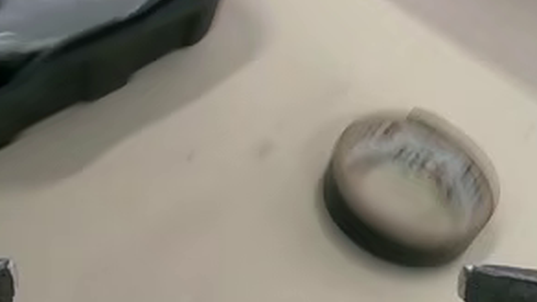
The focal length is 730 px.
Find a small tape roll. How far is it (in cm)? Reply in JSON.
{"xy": [411, 188], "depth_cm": 22.2}
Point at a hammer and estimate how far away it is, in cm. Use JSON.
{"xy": [46, 4], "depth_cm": 22.3}
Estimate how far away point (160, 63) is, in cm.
25.0
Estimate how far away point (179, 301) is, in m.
0.20
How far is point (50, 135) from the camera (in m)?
0.22
